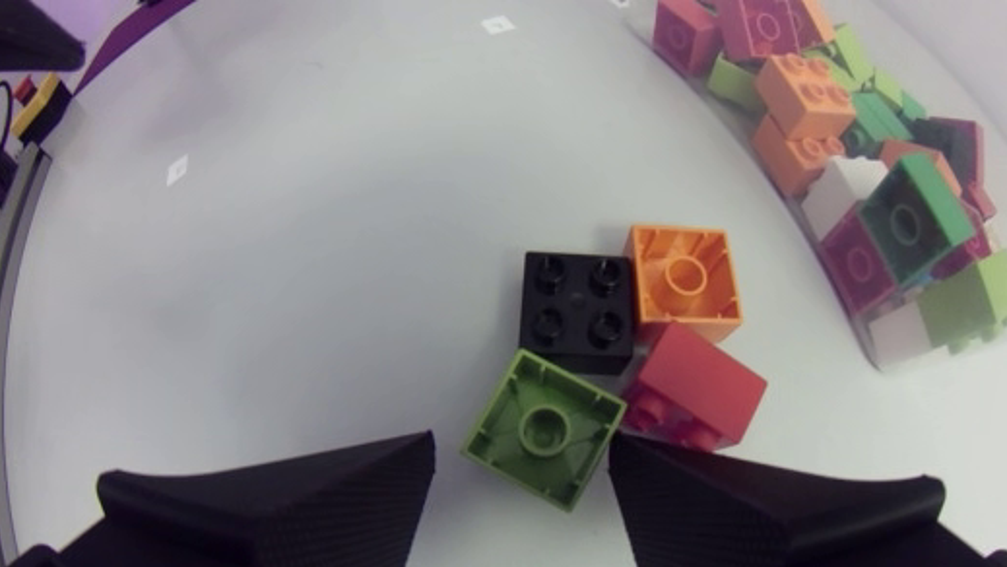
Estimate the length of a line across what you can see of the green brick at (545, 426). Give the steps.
Actual size ~ 3.0 cm
Opposite edges: (516, 479), (573, 378)
Size in pixels = sqrt((573 - 516)**2 + (479 - 378)**2) = 116 px
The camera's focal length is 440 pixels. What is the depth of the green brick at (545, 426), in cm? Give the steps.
Distance from the camera = focal length * actual size / size in pixels = 440 * 3.0 / 116 = 11.4 cm
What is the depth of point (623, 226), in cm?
15.5
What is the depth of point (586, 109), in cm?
17.8
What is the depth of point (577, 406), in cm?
11.5
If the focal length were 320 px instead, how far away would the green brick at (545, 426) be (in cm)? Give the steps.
Distance from the camera = focal length * actual size / size in pixels = 320 * 3.0 / 116 = 8.3 cm
